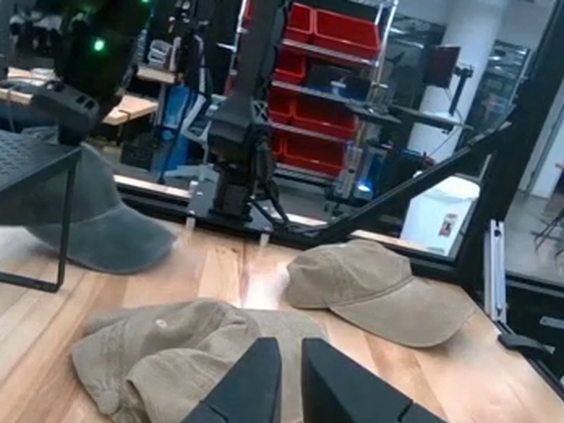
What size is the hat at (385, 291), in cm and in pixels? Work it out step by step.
Physical span: about 19.8 cm
Endpoints: (294, 260), (465, 320)
Apparent span = sqrt((465 - 294)^2 + (320 - 260)^2) = 181 px
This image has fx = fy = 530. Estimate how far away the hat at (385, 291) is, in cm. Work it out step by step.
Depth = focal length * physical span / apparent span = 530 * 19.8 / 181 = 58.0 cm
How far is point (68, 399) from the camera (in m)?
0.36
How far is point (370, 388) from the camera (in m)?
0.08
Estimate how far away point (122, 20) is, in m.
0.47
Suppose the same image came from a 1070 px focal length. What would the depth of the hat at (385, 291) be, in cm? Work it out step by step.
Depth = focal length * physical span / apparent span = 1070 * 19.8 / 181 = 117.0 cm
